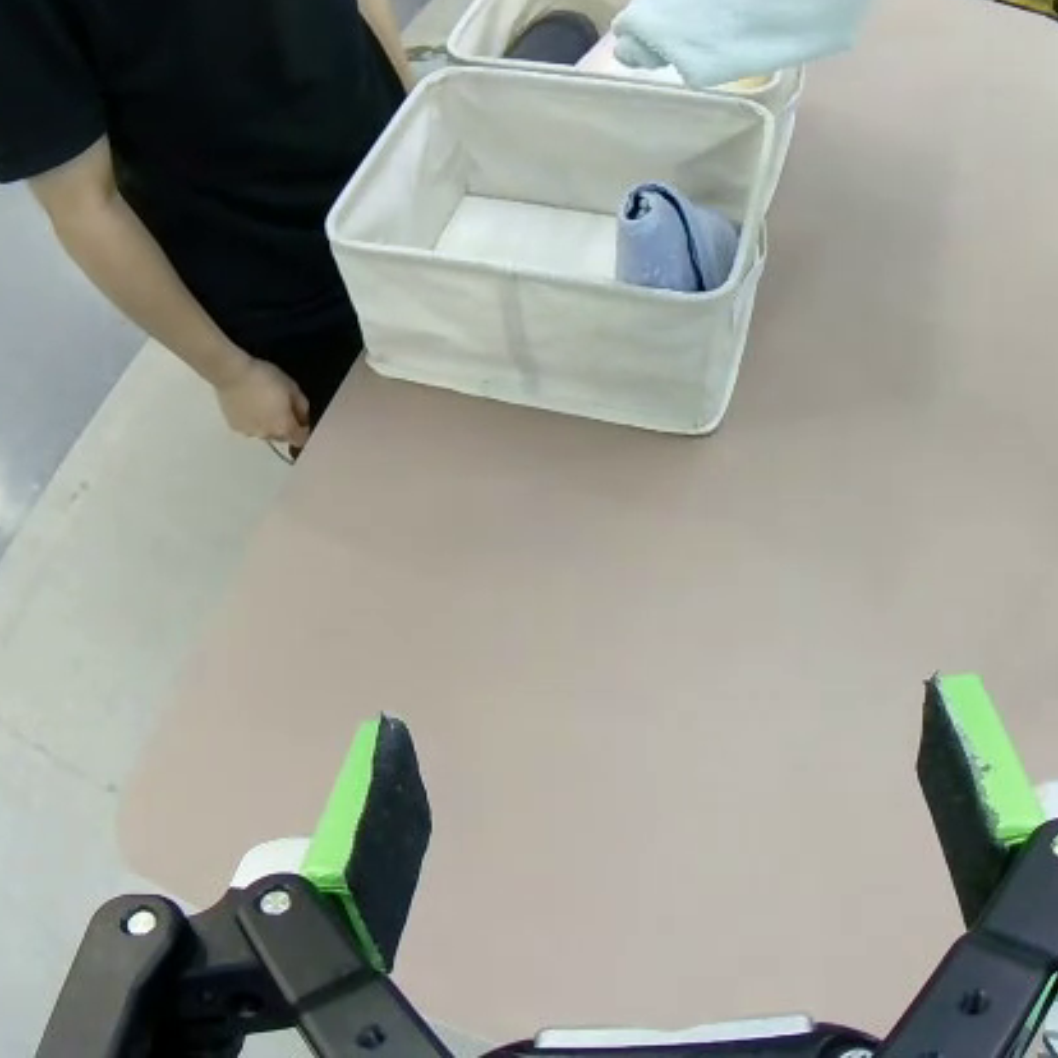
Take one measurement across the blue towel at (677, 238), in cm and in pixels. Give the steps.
Real span ≈ 5.8 cm
Edge pixels: (671, 290), (683, 198)
Apparent span = sqrt((683 - 671)^2 + (290 - 198)^2) = 93 px
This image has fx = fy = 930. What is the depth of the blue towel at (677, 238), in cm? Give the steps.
Depth = focal length * real span / apparent span = 930 * 5.8 / 93 = 58.0 cm
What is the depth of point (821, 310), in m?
0.72
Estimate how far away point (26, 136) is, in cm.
59.7
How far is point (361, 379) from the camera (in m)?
0.71
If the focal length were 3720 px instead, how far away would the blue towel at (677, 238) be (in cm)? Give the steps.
Depth = focal length * real span / apparent span = 3720 * 5.8 / 93 = 232.0 cm
